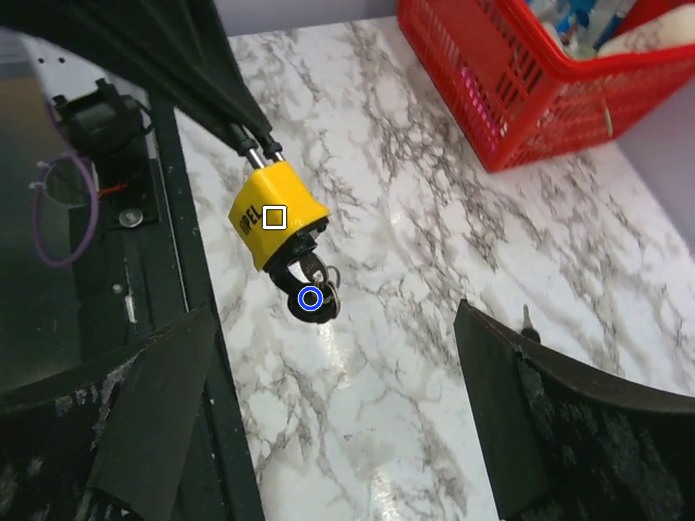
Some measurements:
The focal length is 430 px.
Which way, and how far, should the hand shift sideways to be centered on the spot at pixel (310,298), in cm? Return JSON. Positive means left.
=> {"left_cm": 1.3}
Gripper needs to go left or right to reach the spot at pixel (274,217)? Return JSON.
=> {"result": "left"}
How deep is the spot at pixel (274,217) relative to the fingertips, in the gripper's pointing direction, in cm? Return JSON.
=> {"result_cm": 5.6}
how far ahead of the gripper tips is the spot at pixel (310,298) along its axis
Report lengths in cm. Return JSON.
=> {"result_cm": 4.1}
